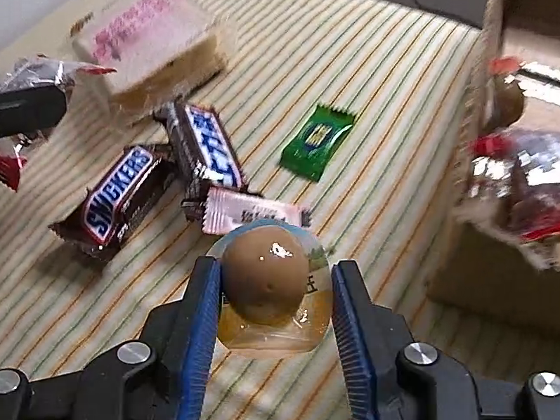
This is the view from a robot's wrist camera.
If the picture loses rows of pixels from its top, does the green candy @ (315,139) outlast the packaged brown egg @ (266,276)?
No.
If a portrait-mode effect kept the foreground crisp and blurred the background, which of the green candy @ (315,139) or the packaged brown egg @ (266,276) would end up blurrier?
The green candy.
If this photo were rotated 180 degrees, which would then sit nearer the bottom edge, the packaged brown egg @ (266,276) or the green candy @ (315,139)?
The green candy.
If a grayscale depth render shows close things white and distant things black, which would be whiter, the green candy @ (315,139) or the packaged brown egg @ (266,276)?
The packaged brown egg.
